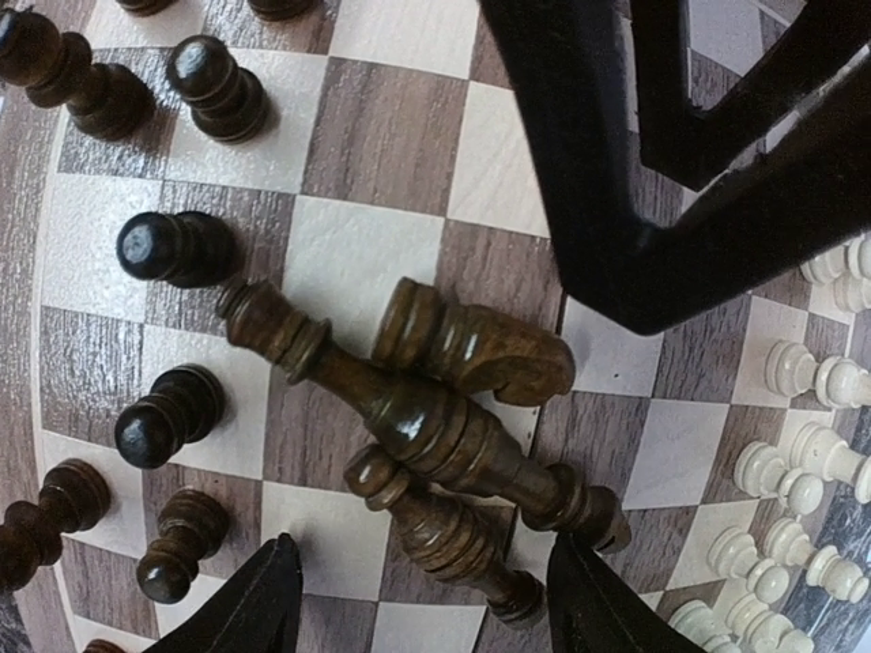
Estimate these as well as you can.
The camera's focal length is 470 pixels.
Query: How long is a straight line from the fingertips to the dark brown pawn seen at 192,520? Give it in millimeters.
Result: 51mm
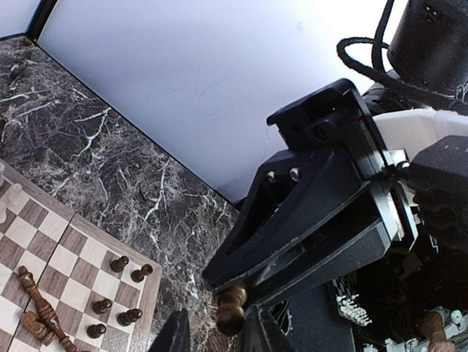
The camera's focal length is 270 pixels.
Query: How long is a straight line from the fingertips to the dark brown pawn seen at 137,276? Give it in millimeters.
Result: 250mm
